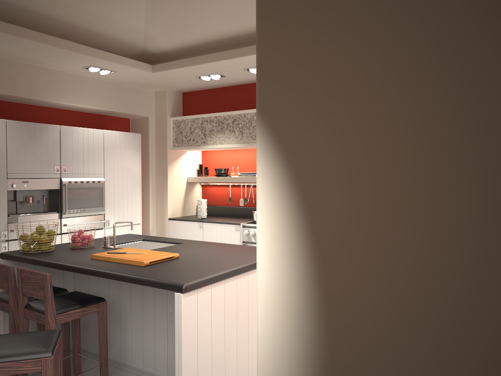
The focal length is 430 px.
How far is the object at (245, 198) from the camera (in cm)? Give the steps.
Endpoints: (246, 184), (245, 204)
True span ~ 31.5 cm
Apparent span = sqrt((246 - 245)**2 + (204 - 184)**2) = 20 px
Depth = focal length * true span / apparent span = 430 * 31.5 / 20 = 677.2 cm
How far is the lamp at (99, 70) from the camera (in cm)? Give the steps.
Endpoints: (84, 68), (114, 72)
True span ~ 38.3 cm
Apparent span = sqrt((114 - 84)**2 + (72 - 68)**2) = 30 px
Depth = focal length * true span / apparent span = 430 * 38.3 / 30 = 549.0 cm
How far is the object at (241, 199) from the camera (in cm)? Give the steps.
Endpoints: (241, 184), (241, 206)
True span ~ 36.6 cm
Apparent span = 206 - 184 = 22 px
Depth = focal length * true span / apparent span = 430 * 36.6 / 22 = 715.4 cm
